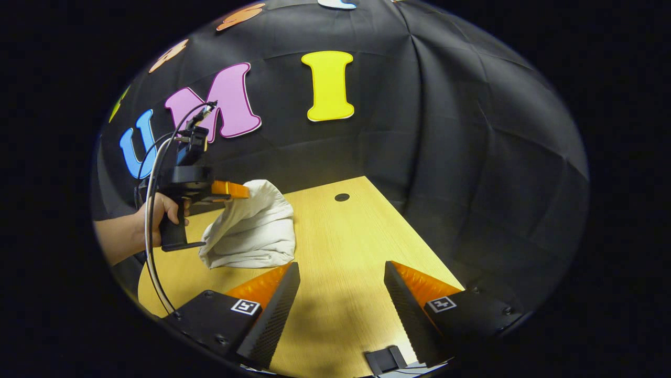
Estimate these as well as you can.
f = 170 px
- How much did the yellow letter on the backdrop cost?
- I can't tell its price from the photo.
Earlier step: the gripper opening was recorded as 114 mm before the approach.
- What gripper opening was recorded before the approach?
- The recorded gripper opening was 114 mm.
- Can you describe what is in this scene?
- A light wooden table stands in front of black fabric decorated with colourful letters. On the table is a folded pale cloth, and a person's hand on the left holds a black and orange gripping device near it. The two jaws of another gripper are visible in the foreground.
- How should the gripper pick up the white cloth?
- Pinch a fold of the fabric gently and lift slowly so it doesn't snag or bunch up.
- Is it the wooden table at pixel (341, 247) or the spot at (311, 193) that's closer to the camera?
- The wooden table at pixel (341, 247)
